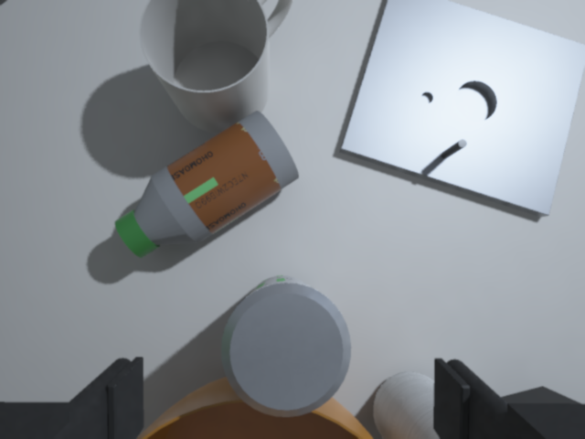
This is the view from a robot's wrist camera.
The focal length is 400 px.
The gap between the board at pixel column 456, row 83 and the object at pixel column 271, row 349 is 10.1 cm.
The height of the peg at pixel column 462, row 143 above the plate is 2.9 cm.
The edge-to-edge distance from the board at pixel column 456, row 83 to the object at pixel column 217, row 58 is 6.5 cm.
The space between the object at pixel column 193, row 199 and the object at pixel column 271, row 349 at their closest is 4.5 cm.
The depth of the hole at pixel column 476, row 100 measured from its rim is 0.8 cm.
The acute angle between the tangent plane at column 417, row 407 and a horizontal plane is 90 degrees.
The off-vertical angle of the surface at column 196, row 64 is 90 degrees.
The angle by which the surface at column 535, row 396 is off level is 90 degrees.
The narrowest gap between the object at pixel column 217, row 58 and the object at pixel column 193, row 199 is 0.4 cm.
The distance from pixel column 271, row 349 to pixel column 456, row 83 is 25.4 cm.
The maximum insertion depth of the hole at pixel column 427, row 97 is 0.4 cm.
